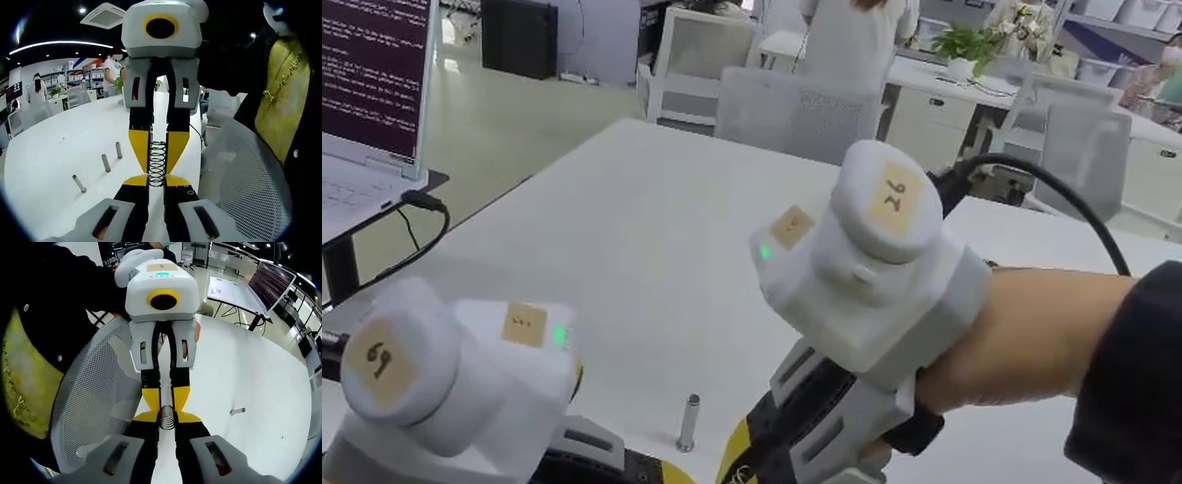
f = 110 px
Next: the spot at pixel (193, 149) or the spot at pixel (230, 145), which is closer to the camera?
It's the spot at pixel (230, 145).
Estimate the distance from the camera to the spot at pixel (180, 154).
The spot at pixel (180, 154) sits about 3.9 in away.
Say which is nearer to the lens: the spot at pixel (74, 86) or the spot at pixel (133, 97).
The spot at pixel (133, 97) is closer to the camera.
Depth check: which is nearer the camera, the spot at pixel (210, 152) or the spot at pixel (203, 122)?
The spot at pixel (210, 152), by the look of it.
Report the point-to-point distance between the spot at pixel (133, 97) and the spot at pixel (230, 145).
Estimated: 11.4 in.
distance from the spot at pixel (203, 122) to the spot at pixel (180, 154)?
Close to 38.8 in.
